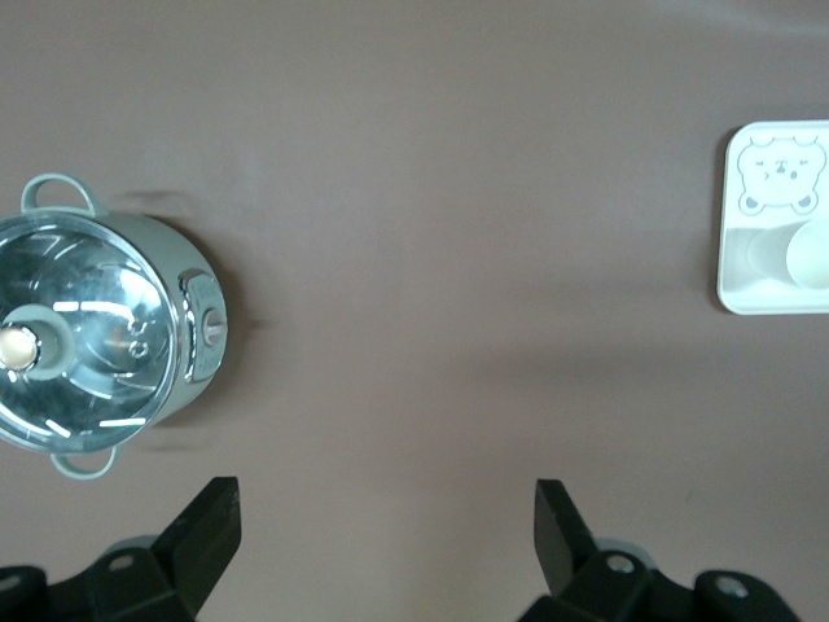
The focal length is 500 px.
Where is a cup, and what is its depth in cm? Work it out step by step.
Pixel: (808, 253)
Edges: (788, 226), (788, 283)
Span in the image = 283 - 226 = 57 px
Actual span ~ 6.1 cm
Distance = focal length * actual span / span in the image = 500 * 6.1 / 57 = 53.5 cm
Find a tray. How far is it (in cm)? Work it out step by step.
Pixel: (741, 266)
Edges: (772, 122), (772, 314)
Span in the image = 314 - 122 = 192 px
Actual span ~ 22.3 cm
Distance = focal length * actual span / span in the image = 500 * 22.3 / 192 = 58.1 cm
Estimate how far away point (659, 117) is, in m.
0.580
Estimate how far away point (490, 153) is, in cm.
58.9
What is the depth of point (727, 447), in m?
0.635
